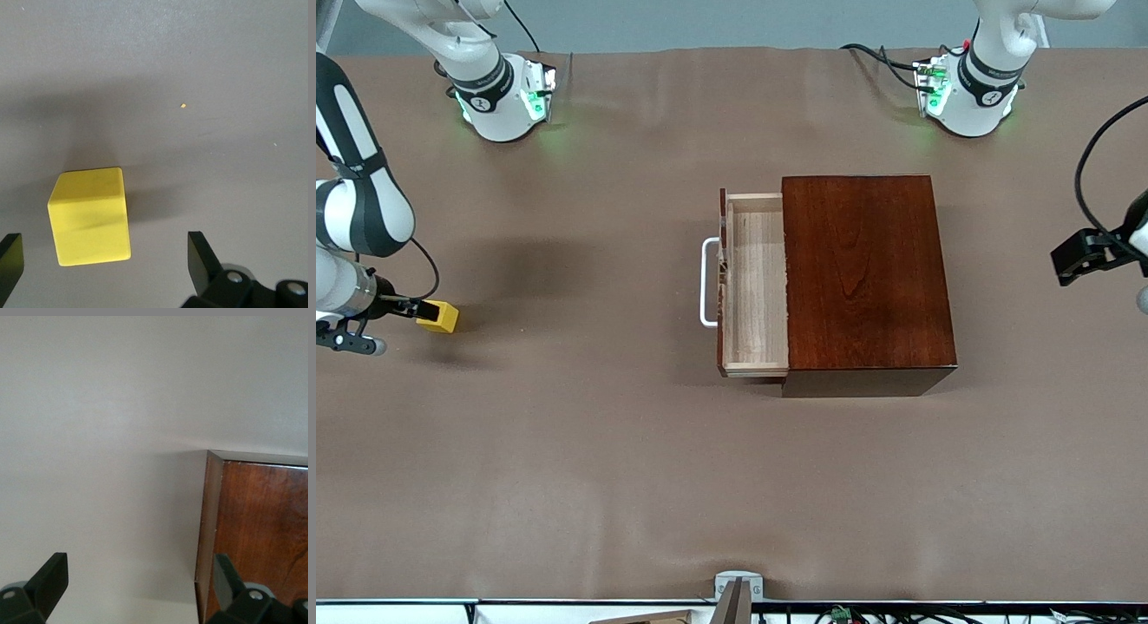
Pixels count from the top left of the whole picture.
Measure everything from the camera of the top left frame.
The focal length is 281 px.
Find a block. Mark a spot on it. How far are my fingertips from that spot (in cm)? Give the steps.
Where the fingertips would meet: pixel (105, 237), depth ≈ 16.4 cm
Block: pixel (90, 216), depth ≈ 18.6 cm
Ahead = object depth − fingertip depth = 18.6 − 16.4 = 2.2 cm
Right of the fingertips ≈ -1.2 cm
Down from the fingertips ≈ -0.6 cm
Total distance = √(ahead² + right² + down²) = √(2.2² + (-1.2)² + (-0.6)²) = 2.6 cm
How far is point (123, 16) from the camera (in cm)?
19.1
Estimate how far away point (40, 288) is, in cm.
25.4
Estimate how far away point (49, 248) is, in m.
0.242
